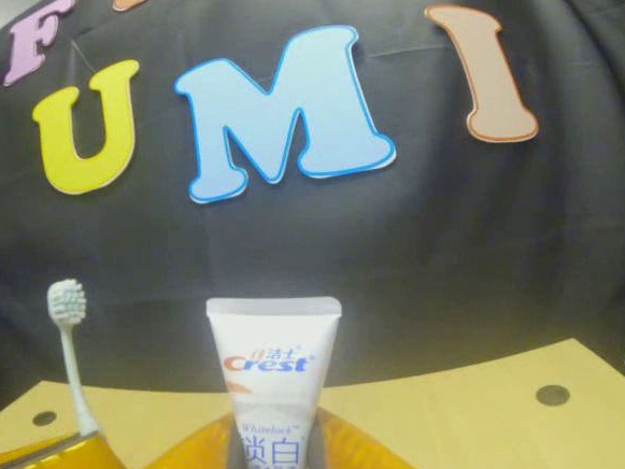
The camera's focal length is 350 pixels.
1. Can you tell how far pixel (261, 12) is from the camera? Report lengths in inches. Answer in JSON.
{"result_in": 21.7}
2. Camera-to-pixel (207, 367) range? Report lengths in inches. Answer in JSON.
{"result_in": 23.6}
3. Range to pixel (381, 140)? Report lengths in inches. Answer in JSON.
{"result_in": 20.9}
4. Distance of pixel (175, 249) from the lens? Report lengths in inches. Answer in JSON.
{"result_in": 23.1}
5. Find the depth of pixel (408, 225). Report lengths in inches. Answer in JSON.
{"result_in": 21.3}
